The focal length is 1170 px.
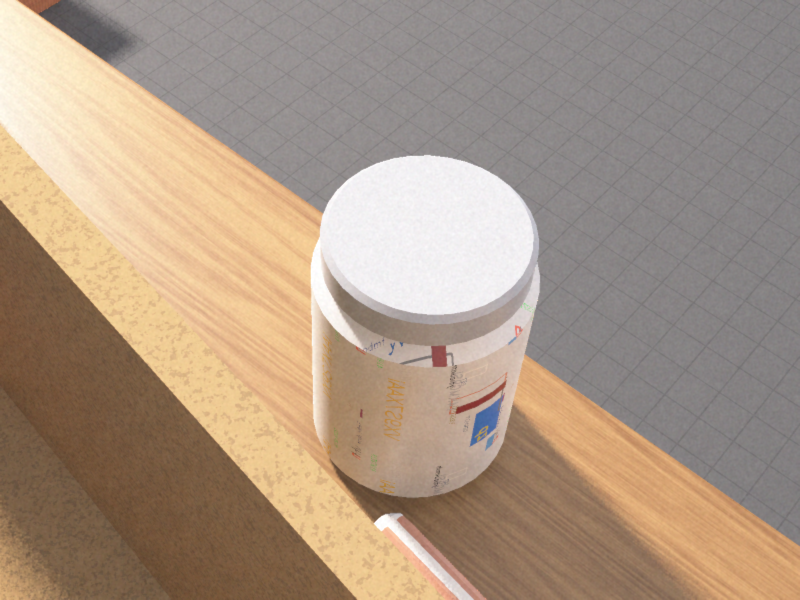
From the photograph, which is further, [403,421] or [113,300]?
[403,421]

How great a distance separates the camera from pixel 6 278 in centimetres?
31.9

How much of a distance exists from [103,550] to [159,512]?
0.086 m

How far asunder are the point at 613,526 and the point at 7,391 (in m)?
0.227

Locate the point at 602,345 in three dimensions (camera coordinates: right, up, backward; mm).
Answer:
(219, -49, -1261)

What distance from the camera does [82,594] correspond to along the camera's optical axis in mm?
391

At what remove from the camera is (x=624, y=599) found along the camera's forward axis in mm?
402

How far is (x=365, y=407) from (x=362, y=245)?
57 mm

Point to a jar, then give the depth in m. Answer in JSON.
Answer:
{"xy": [420, 322], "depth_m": 0.336}

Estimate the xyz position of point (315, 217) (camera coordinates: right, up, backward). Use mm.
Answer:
(-36, 35, -500)

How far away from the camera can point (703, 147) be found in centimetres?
145.1

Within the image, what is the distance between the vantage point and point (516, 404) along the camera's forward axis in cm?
44.8

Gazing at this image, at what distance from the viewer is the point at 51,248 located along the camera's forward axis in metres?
0.266

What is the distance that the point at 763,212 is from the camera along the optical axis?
1.390 meters

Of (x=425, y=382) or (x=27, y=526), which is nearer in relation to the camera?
(x=425, y=382)

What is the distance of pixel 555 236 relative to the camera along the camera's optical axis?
1.351 meters

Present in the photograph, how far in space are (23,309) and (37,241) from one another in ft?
0.204
